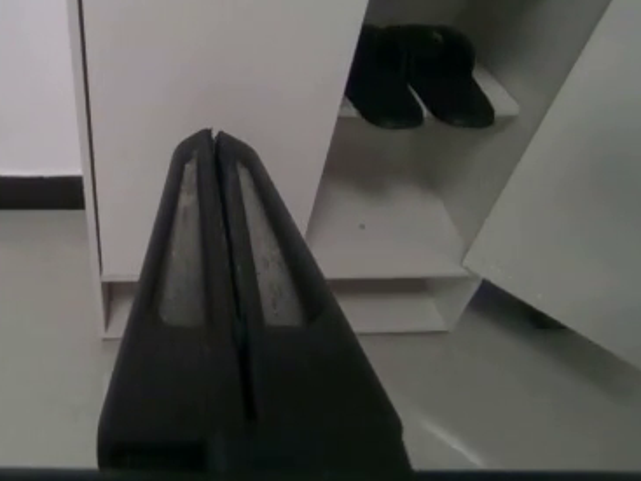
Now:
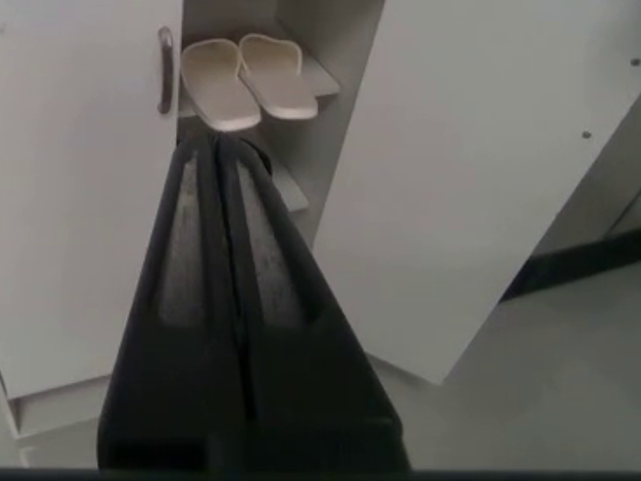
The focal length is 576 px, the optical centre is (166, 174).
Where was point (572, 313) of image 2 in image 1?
out of view
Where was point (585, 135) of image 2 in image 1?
out of view
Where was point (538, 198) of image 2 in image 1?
out of view
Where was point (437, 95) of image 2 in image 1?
out of view
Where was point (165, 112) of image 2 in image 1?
out of view
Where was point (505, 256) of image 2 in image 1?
out of view
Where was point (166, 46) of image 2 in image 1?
out of view
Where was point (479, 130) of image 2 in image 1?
out of view
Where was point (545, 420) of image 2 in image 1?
out of view
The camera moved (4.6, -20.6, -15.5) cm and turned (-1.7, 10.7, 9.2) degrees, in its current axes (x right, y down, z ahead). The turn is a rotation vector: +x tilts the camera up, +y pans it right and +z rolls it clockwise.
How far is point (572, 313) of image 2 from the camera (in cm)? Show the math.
Match in image 1: out of view, so can't triangulate
Depth: about 123.8 cm
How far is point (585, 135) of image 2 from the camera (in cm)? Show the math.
Match in image 1: out of view, so can't triangulate
Depth: about 58.8 cm
